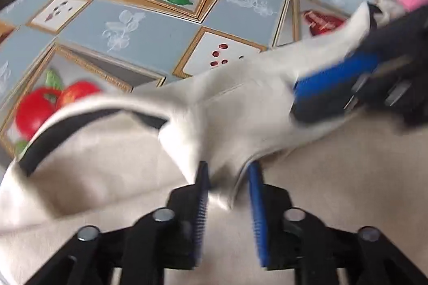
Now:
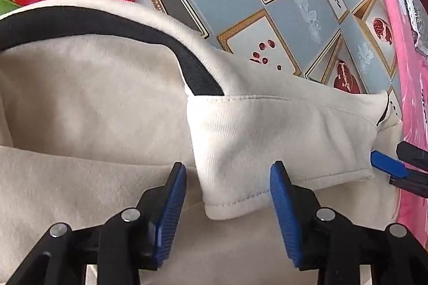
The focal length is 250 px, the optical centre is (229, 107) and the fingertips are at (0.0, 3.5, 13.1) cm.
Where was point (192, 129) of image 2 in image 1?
[172, 154]
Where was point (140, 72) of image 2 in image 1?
[124, 134]
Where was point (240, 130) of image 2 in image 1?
[199, 137]
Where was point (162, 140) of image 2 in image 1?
[165, 166]
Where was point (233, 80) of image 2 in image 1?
[170, 107]
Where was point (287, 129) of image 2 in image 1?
[246, 111]
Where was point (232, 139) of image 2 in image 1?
[197, 147]
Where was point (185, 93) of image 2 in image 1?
[153, 131]
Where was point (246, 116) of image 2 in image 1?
[197, 125]
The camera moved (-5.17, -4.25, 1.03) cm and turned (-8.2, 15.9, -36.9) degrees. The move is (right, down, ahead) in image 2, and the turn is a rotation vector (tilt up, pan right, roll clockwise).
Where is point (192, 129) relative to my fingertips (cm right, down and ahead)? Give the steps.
Same point in image 1: (172, 154)
Lens distortion: small
Corrected for the turn = (172, 154) rotated by (8.2, -15.9, 36.9) degrees = (89, 52)
Disparity in x = 89 − 192 = -103 px
Pixels from centre = 89 − 229 = -140 px
Depth = (focal length × move right − pixels from centre × move ahead) / disparity = (250 × (-5.17) − (-140) × 1.03) / (-103) = (-1292.5 − (-144.2)) / (-103) = -1148.3 / (-103) = 11.1 cm
Right of the camera = (x − centre x) × depth / focal length = (192 − 229) × 11.1 / 250 = -1.6 cm
Down from the camera = (y − centre y) × depth / focal length = (129 − 107) × 11.1 / 250 = 1.0 cm
Offset = (right, down, depth) − fingertips = (-1.6, 1.0, 11.1) − (0.0, 3.5, 13.1) = (-1.6, -2.5, -2.0) cm
Between the fingers? no
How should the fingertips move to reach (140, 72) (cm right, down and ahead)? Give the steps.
Same point in image 1: (124, 134)
Lens distortion: small
Corrected for the turn = (124, 134) rotated by (8.2, -15.9, 36.9) degrees = (50, -4)
Disparity in x = 50 − 140 = -90 px
Pixels from centre = 50 − 229 = -179 px
Depth = (focal length × move right − pixels from centre × move ahead) / disparity = (250 × (-5.17) − (-179) × 1.03) / (-90) = (-1292.5 − (-184.37)) / (-90) = -1108.13 / (-90) = 12.3 cm
Right of the camera ≈ -4.6 cm
Down from the camera ≈ -1.8 cm
Offset = (right, down, depth) − fingertips = (-4.6, -1.8, 12.3) − (0.0, 3.5, 13.1) = (-4.6, -5.3, -0.8) cm
Between the fingers? no
